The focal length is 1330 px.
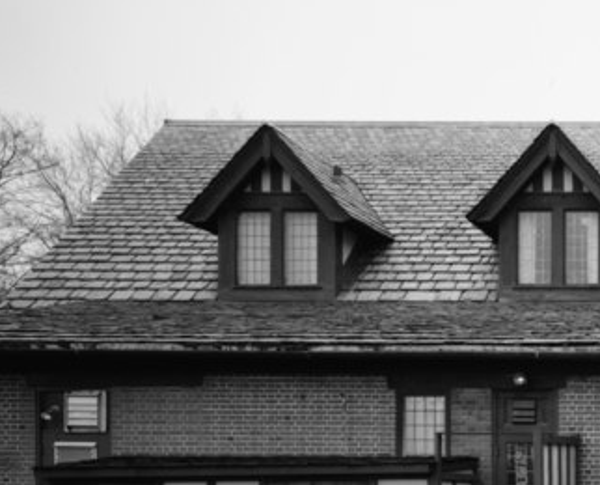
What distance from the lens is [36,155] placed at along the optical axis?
1033 centimetres

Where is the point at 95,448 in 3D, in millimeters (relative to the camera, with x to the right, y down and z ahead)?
(-1594, 1623, 10644)

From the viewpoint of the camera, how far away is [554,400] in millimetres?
11063

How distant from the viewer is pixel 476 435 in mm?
11564

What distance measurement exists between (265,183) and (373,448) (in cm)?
251

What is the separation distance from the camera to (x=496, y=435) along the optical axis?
11428 mm

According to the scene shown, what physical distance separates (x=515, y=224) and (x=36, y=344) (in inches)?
169

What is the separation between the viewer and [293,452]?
11152 mm

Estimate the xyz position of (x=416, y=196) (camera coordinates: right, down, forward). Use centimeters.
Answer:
(108, -42, 1223)

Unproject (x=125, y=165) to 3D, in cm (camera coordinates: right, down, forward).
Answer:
(-144, -64, 1128)

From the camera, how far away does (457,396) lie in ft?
37.2

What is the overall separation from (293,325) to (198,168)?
178 centimetres

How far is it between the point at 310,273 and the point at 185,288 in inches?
41.3

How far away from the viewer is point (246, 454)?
11.1 metres

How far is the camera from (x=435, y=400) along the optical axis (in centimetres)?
1132

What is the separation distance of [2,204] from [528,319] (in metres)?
4.37

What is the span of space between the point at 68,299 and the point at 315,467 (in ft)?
8.07

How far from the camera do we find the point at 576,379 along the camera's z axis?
11007 mm
